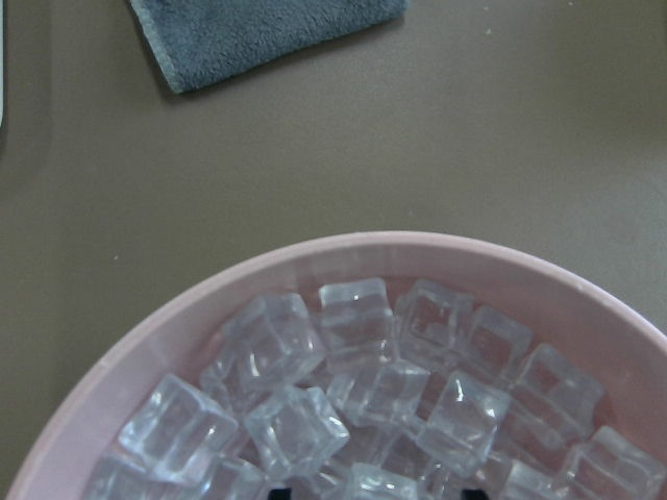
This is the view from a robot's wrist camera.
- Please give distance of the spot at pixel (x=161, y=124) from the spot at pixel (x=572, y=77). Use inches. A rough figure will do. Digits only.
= 8
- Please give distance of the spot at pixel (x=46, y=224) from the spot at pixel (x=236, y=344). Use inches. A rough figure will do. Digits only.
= 5
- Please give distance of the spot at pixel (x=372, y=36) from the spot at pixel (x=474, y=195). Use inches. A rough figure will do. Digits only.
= 4
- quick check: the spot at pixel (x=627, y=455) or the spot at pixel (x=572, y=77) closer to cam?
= spot at pixel (x=627, y=455)
